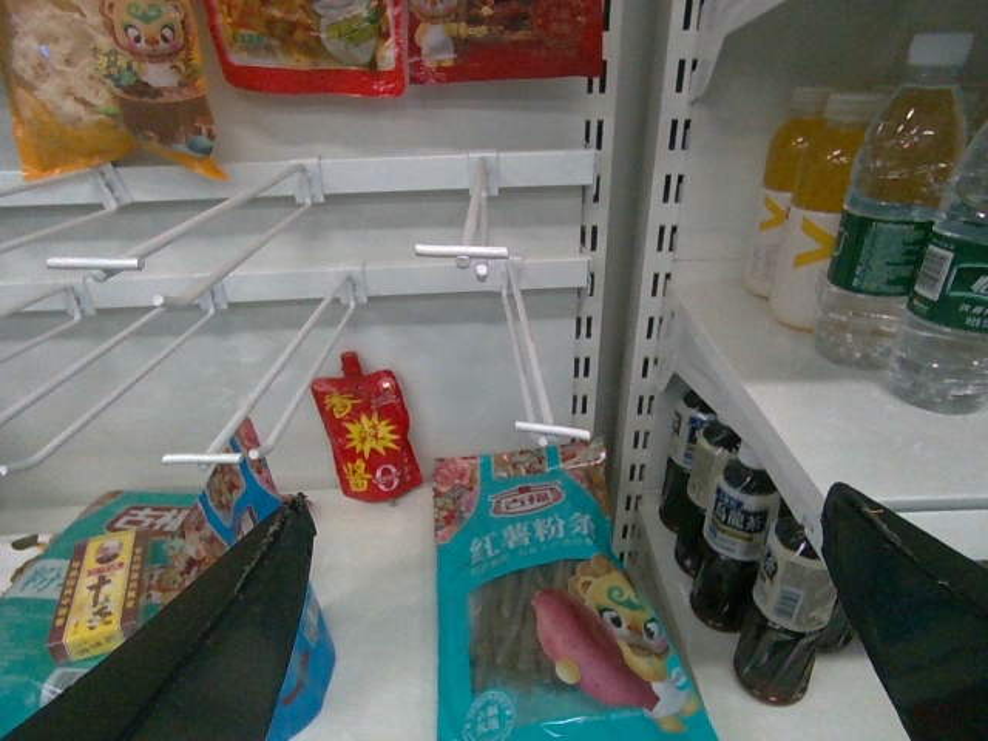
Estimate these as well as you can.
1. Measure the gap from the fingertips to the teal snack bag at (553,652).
16.6 in.
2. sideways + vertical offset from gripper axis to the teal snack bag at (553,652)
Right: 1.1 in, then down: 13.8 in.
